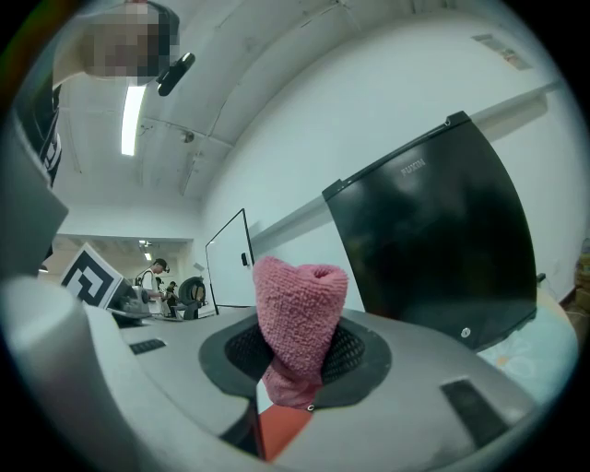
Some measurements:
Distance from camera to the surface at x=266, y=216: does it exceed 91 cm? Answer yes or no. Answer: Yes
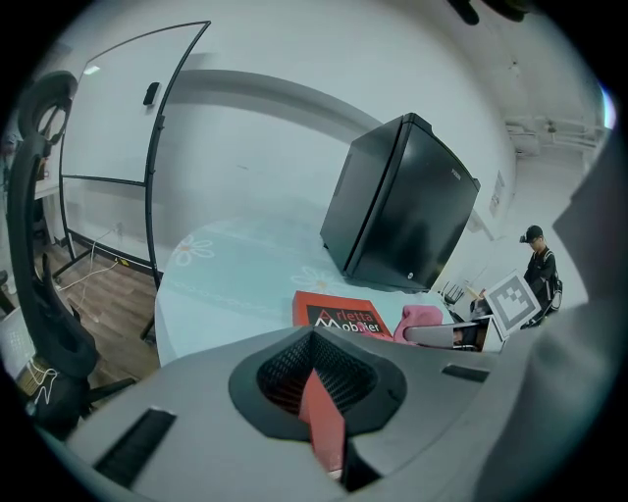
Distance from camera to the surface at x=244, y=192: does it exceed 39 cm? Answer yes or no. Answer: Yes
